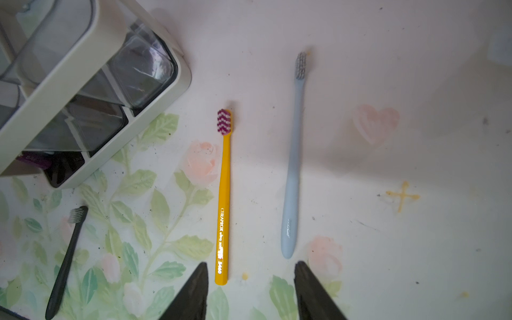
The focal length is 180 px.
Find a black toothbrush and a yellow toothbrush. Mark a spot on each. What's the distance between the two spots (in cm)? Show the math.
Black toothbrush: pixel (79, 214), depth ≈ 24.5 cm
Yellow toothbrush: pixel (224, 126), depth ≈ 17.8 cm
Offset across the image ≈ 23.1 cm
Depth offset = 24.5 - 17.8 = 6.7 cm
Total distance = sqrt(offset across the image^2 + depth offset^2) = sqrt(23.1^2 + 6.7^2) = 24.1 cm
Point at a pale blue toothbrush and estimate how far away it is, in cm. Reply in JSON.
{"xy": [290, 209], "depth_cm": 18.5}
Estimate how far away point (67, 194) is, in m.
0.251
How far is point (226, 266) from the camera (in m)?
0.202
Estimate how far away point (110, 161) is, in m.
0.232
